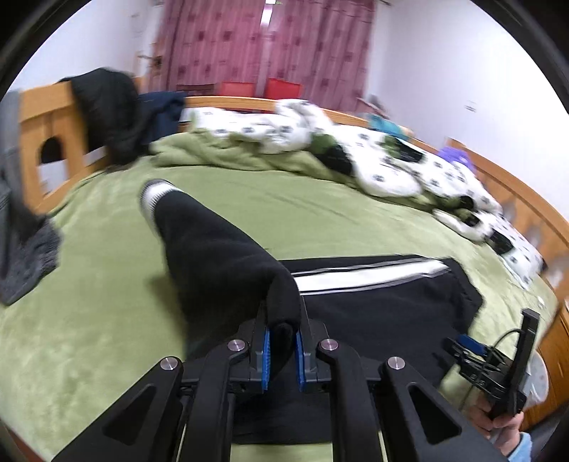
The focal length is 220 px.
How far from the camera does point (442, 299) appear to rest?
324mm

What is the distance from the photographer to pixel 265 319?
92 millimetres

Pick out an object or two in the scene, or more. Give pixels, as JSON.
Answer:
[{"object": "black jacket", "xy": [110, 110]}, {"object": "striped cuff", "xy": [152, 194]}, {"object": "grey garment", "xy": [21, 256]}]

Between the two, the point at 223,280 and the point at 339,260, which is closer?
the point at 223,280

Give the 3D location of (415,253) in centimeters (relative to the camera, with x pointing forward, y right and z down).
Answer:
(48.4, 34.7, 1.8)

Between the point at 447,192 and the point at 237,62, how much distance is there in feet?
7.115

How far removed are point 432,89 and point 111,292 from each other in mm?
2350

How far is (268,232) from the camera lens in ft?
1.471

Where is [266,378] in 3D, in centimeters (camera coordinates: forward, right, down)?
(6.3, -0.5, 4.4)

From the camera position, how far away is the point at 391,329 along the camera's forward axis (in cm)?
27.2

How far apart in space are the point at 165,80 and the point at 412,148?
7.572 ft

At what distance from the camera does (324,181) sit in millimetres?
756

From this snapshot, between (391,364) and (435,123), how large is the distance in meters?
2.022

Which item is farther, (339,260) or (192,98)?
(192,98)

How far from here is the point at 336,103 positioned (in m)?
2.053

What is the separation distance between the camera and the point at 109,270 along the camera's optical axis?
11.40 inches

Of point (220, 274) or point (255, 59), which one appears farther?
point (255, 59)

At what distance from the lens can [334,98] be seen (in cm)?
201.3
